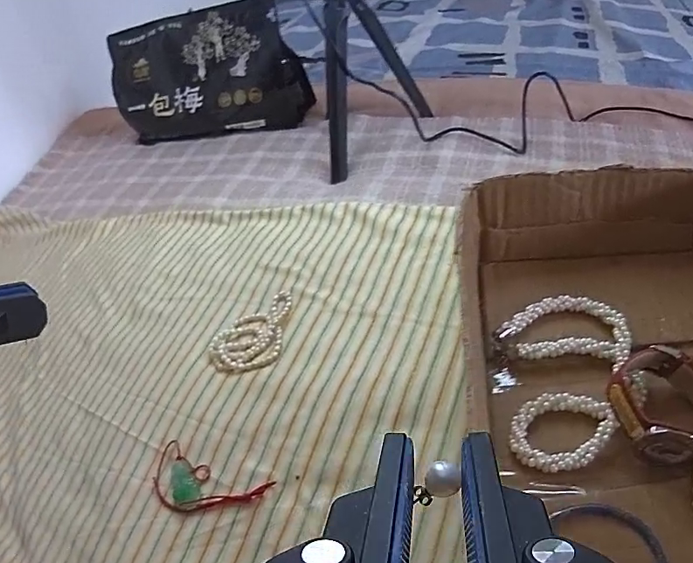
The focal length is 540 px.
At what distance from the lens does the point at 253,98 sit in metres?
0.54

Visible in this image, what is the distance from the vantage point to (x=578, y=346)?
0.858ft

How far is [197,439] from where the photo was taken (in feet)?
0.95

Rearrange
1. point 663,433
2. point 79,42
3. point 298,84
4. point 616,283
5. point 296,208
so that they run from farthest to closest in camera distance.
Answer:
point 79,42, point 298,84, point 296,208, point 616,283, point 663,433

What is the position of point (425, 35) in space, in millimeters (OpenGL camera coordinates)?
(111, 386, -775)

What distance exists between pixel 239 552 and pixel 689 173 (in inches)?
12.98

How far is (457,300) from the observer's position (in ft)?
1.06

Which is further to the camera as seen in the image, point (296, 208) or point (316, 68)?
point (316, 68)

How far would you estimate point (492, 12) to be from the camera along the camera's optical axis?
835mm

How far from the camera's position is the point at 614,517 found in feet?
0.65

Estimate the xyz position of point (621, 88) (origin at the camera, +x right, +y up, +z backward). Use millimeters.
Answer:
(293, 218, -508)

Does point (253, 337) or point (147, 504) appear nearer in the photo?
point (147, 504)

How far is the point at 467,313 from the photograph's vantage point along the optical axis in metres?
0.25

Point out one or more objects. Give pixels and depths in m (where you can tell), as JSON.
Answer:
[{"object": "brown watch", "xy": [667, 401], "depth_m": 0.234}, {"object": "dark thin ring", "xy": [611, 514]}, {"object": "coiled pearl necklace", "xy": [250, 333]}]

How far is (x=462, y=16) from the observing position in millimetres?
839

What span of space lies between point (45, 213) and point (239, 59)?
10.86 inches

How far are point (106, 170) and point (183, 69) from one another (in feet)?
0.49

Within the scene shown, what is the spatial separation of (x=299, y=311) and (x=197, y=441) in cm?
10.7
